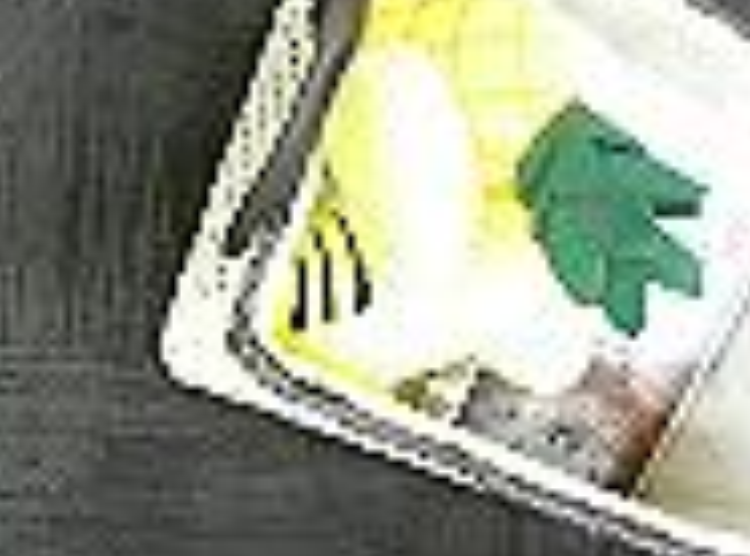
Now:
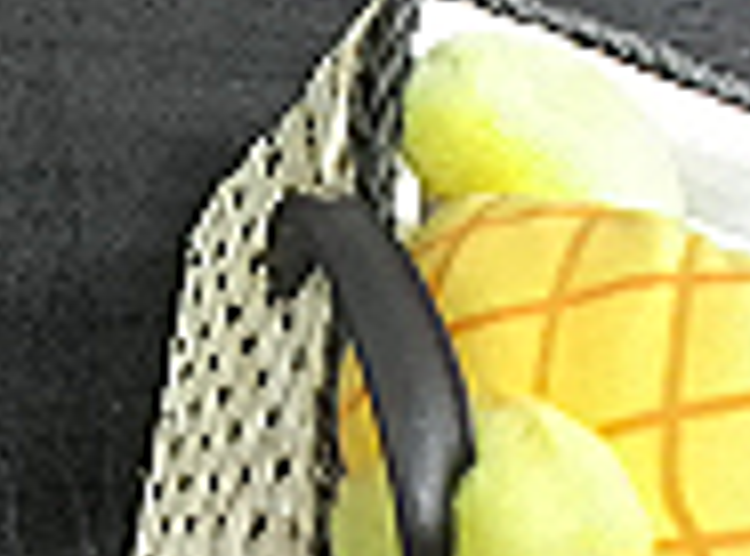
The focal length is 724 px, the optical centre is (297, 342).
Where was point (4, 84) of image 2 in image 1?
out of view
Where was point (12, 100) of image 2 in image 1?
out of view
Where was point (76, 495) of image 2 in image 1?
[195, 151]
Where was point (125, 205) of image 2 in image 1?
out of view
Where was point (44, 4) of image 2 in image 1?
out of view
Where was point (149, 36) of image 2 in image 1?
out of view
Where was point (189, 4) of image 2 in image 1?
out of view
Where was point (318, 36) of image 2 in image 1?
out of view
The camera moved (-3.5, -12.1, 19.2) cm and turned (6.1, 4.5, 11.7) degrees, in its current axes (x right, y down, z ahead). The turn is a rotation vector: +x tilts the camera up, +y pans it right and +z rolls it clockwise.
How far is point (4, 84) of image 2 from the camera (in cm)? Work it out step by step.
Match in image 1: out of view, so can't triangulate
Depth ≈ 32.2 cm
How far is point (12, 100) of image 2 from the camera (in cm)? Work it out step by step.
Match in image 1: out of view, so can't triangulate
Depth ≈ 32.2 cm
